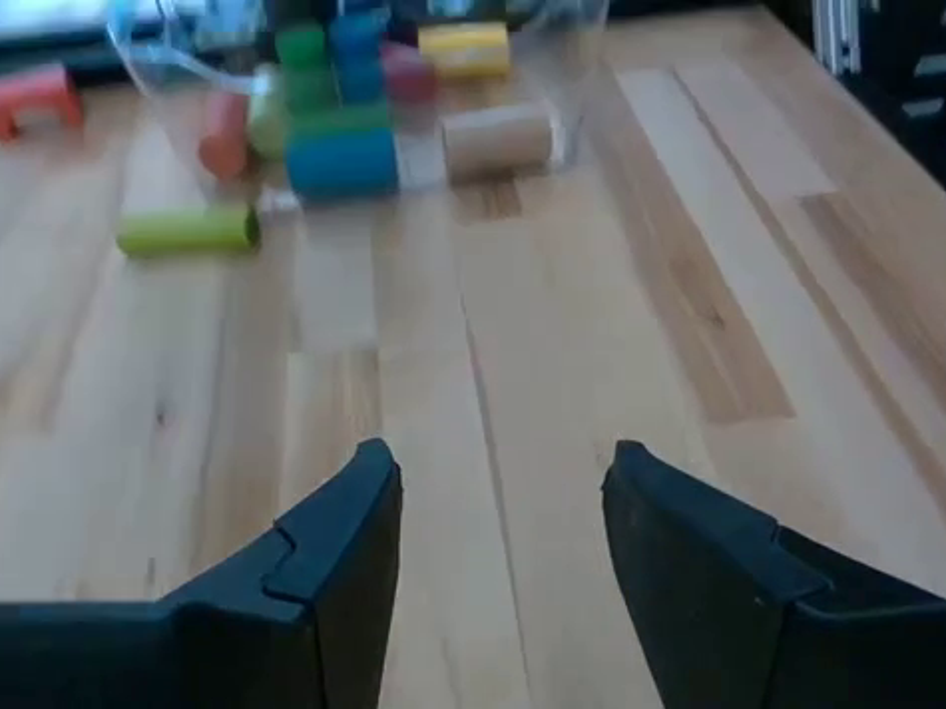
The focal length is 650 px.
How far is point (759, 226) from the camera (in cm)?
34.8
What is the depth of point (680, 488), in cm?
8.5
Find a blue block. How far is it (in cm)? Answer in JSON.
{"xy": [343, 166], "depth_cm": 37.3}
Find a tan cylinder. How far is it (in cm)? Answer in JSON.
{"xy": [498, 138], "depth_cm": 37.9}
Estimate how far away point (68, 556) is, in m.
0.259
